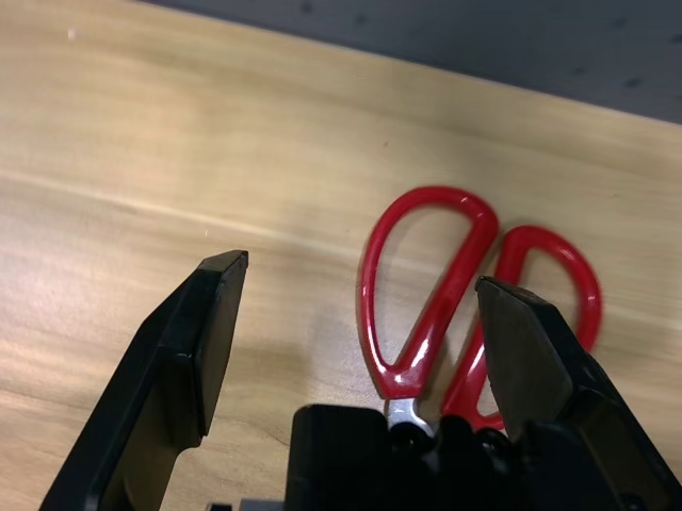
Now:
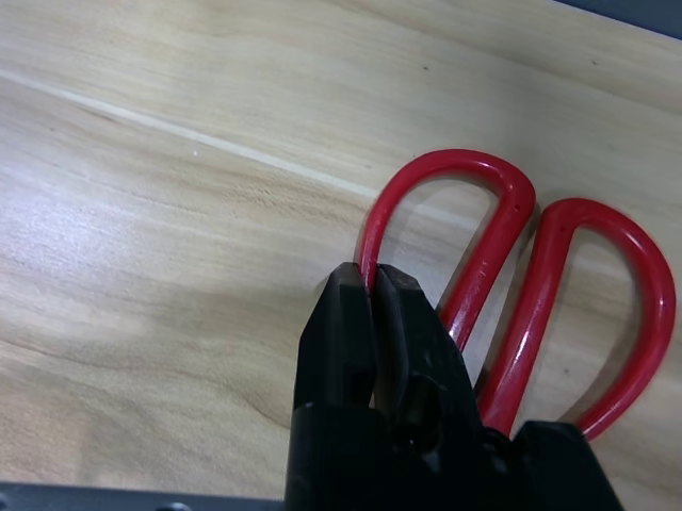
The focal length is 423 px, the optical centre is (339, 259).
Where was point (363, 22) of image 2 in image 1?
[333, 112]
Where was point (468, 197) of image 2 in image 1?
[432, 247]
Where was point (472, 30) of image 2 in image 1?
[421, 110]
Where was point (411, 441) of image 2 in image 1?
on the gripper
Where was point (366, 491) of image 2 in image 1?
on the gripper
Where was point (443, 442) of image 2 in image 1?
on the gripper
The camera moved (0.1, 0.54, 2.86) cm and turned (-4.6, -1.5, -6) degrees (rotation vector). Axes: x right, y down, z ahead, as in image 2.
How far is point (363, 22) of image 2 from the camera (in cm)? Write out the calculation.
Same point in image 1: (333, 112)
Lens distortion: small
With the camera's turn undone = (333, 112) rotated by (4.6, 1.5, 6) degrees = (362, 74)
Disparity in y = 74 - 22 = 52 px
Pixels from centre = 74 - 259 = -185 px
Depth = (focal length · move down - pixels from centre · move ahead) / disparity = (423 · 0.54 - (-185) · 2.86) / 52 = (228.42 - (-529.1)) / 52 = 757.52 / 52 = 14.6 cm
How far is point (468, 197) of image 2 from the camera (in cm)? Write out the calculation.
Same point in image 1: (432, 247)
Lens distortion: small
With the camera's turn undone = (432, 247) rotated by (4.6, 1.5, 6) degrees = (447, 223)
Disparity in y = 223 - 197 = 26 px
Pixels from centre = 223 - 259 = -36 px
Depth = (focal length · move down - pixels from centre · move ahead) / disparity = (423 · 0.54 - (-36) · 2.86) / 26 = (228.42 - (-102.96)) / 26 = 331.38 / 26 = 12.7 cm
